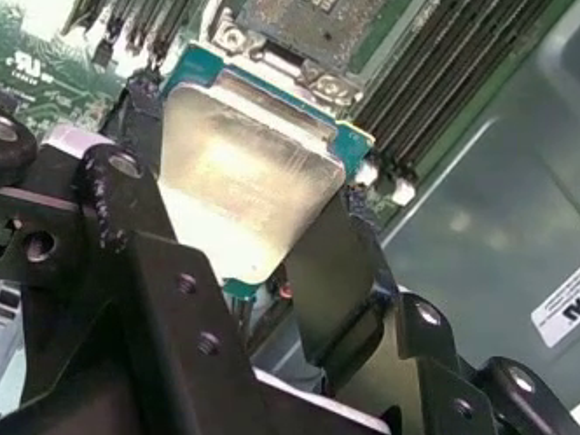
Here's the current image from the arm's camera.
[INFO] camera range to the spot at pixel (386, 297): 12.9 centimetres
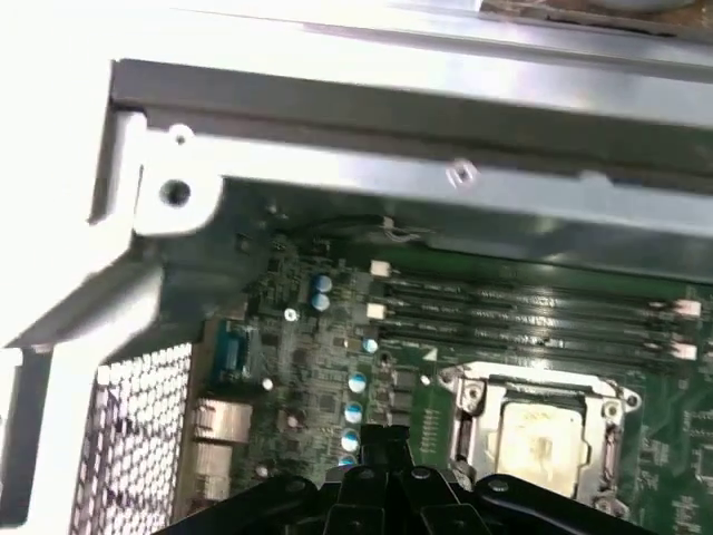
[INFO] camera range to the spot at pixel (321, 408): 22.2 centimetres
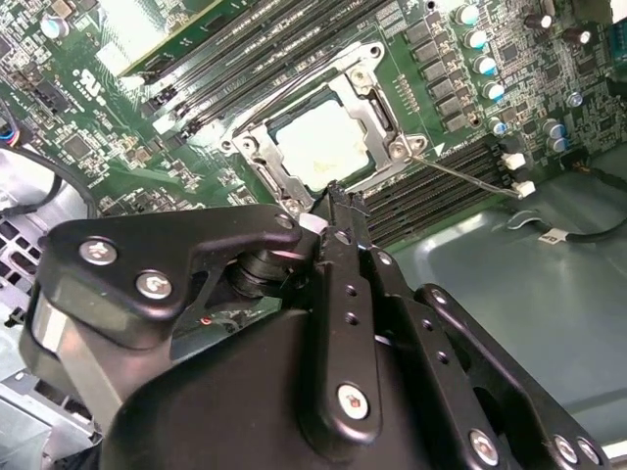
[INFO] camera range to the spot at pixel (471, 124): 21.4 centimetres
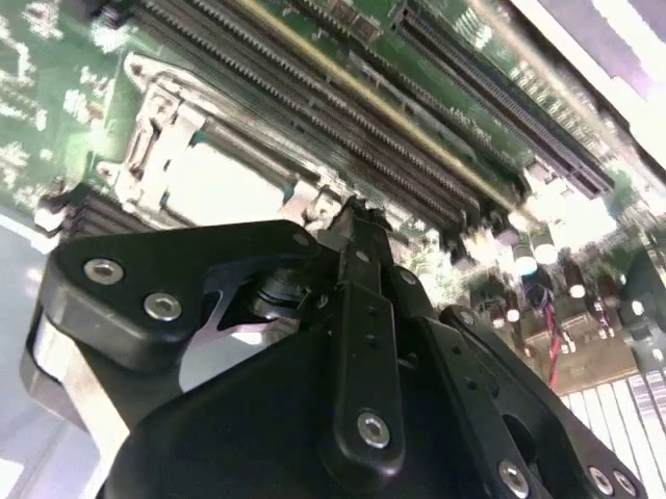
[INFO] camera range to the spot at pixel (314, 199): 16.3 centimetres
